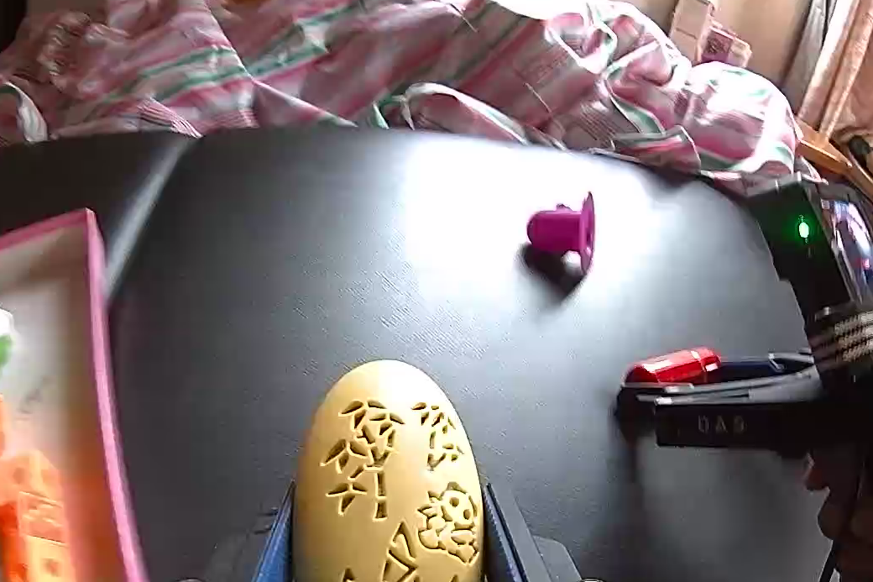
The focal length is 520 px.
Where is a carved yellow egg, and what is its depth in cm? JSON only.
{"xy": [389, 517], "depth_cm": 9.8}
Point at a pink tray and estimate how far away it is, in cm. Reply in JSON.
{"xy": [103, 359], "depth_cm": 19.8}
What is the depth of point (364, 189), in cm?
37.4
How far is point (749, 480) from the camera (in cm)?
23.4
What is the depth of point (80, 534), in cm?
17.2
